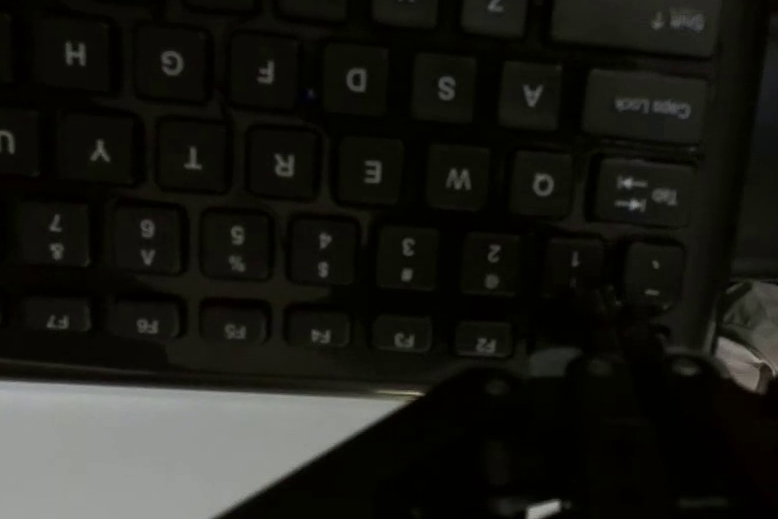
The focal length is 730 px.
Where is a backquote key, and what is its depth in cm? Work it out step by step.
Location: (652, 274)
Edge pixels: (650, 303), (656, 245)
Size in pixels = sqrt((656 - 650)^2 + (303 - 245)^2) = 58 px
True size ≈ 1.4 cm
Depth = focal length * true size / size in pixels = 730 * 1.4 / 58 = 17.6 cm
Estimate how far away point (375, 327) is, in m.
0.168
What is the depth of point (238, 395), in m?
0.191
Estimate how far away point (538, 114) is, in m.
0.159
